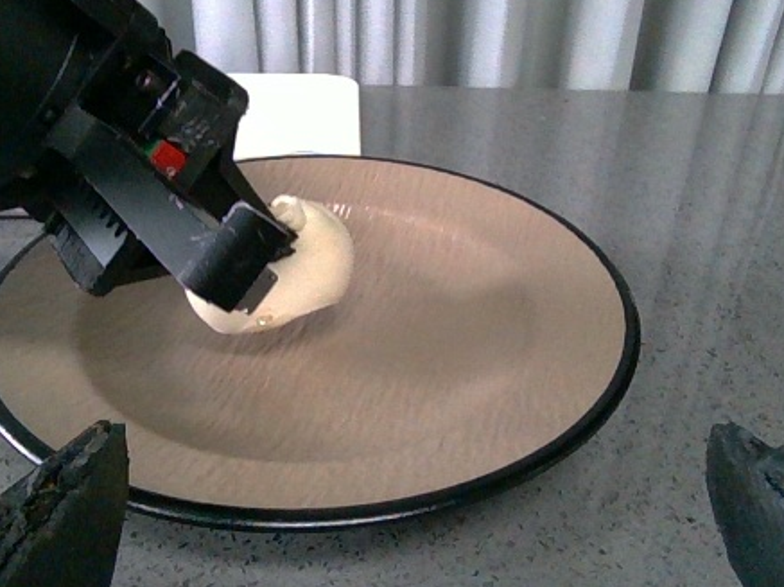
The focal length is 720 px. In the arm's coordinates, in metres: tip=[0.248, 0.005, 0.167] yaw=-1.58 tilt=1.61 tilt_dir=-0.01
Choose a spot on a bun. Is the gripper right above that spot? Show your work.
Bun: at (302, 266)
Going straight down, the gripper lands: below the image
Offset right in the image ≈ -0.023 m
Offset up in the image ≈ 0.128 m
Image right, in the arm's axes = (cos(yaw), sin(yaw)) = (cos(-1.58), sin(-1.58)) = (-0.009, -1.000)
Image up, in the arm's axes = (-sin(yaw), cos(yaw)) = (1.000, -0.009)
Move = offset right * image right + offset up * image up = -0.023 * (-0.009, -1.000) + 0.128 * (1.000, -0.009) = (0.128, 0.022) m
Target = tip + move = (0.248, 0.005) + (0.128, 0.022) = (0.376, 0.027) m
Distance to move = sqrt(0.128^2 + 0.022^2) = 0.130 m
Lined up (within 0.02 m)? 0.130 >= 0.02, so no
